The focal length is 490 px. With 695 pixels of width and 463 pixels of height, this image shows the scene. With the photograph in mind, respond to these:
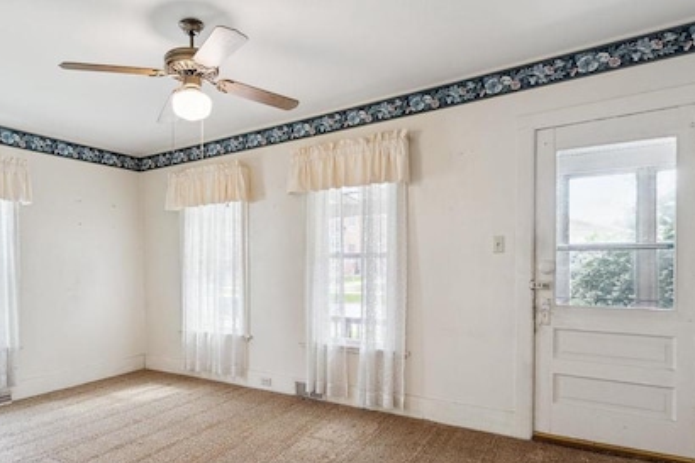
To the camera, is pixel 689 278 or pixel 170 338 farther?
pixel 170 338

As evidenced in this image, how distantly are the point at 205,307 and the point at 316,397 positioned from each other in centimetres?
140

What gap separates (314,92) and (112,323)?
10.1 ft

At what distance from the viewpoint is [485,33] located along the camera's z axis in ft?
9.84

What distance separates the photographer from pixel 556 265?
10.9 ft

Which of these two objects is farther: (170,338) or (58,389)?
(170,338)

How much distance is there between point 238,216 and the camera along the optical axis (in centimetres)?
445

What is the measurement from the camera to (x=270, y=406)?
3802 mm

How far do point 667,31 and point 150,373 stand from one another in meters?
4.86

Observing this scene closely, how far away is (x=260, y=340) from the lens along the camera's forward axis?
14.1 ft

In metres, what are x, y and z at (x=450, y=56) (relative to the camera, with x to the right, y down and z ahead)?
(0.60, -1.06, 3.27)

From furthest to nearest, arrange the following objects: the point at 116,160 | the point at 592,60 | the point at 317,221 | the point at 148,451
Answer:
the point at 116,160 → the point at 317,221 → the point at 592,60 → the point at 148,451

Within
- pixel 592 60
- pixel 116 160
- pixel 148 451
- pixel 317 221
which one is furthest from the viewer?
pixel 116 160

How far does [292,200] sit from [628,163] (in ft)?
7.72

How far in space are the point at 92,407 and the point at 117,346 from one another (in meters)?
1.21

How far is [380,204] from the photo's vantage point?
3.84 m

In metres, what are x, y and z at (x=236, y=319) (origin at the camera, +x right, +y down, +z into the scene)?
(-1.05, 0.83, 4.40)

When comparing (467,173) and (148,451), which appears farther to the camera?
(467,173)

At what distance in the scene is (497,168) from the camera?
3506mm

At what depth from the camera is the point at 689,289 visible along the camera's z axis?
3.00 meters

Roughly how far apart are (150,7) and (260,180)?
6.88 feet

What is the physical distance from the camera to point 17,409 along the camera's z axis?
346 centimetres

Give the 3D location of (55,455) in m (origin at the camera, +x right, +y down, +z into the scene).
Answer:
(-1.81, 1.38, 2.66)
